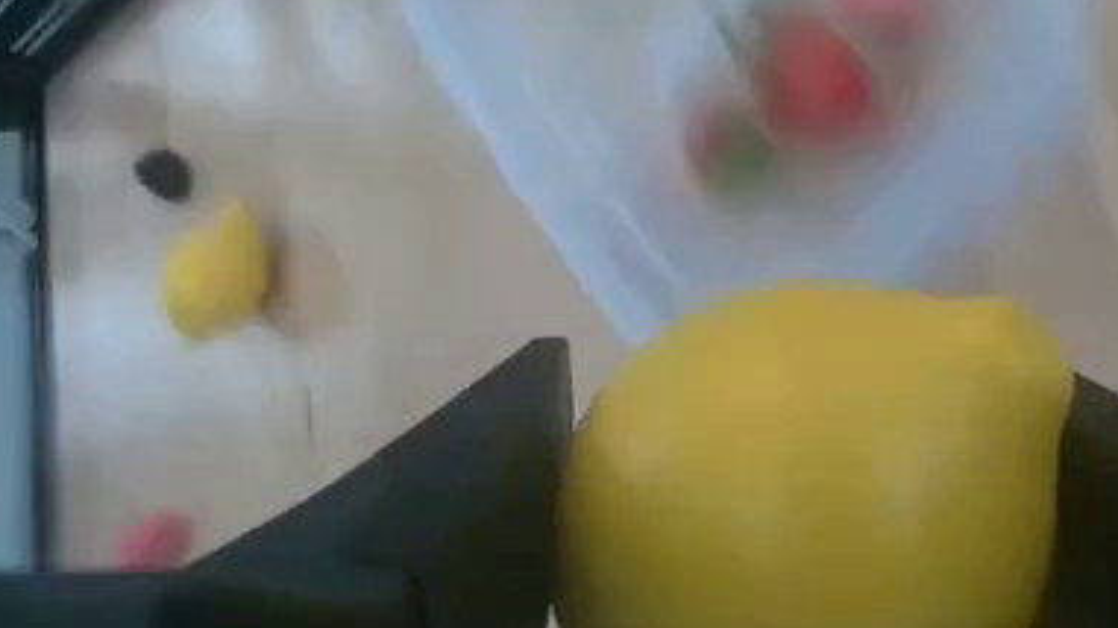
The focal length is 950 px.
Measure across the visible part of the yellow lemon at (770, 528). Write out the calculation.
True span ≈ 4.4 cm
Edge pixels: (562, 511), (1050, 553)
Span in pixels = √((1050 − 562)² + (553 − 511)²) = 490 px
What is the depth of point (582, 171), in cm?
34.2
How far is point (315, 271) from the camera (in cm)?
41.8
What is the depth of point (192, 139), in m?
0.496
